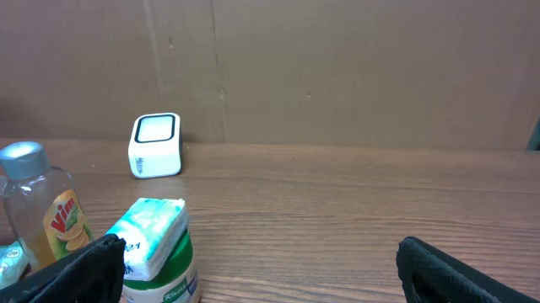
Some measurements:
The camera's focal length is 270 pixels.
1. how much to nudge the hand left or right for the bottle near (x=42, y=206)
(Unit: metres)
left: 0.209 m
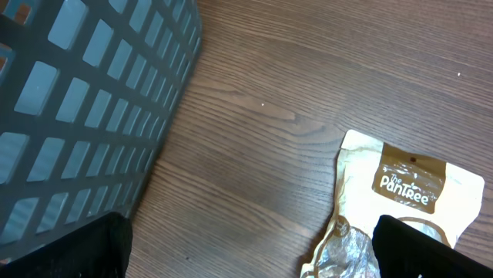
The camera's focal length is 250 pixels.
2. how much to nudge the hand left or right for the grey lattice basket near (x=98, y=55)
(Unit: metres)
left: 0.089 m
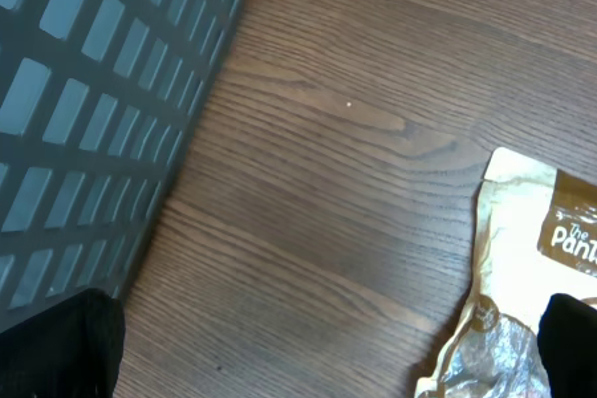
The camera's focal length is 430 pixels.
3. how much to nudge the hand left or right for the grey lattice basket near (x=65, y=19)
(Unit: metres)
left: 0.091 m
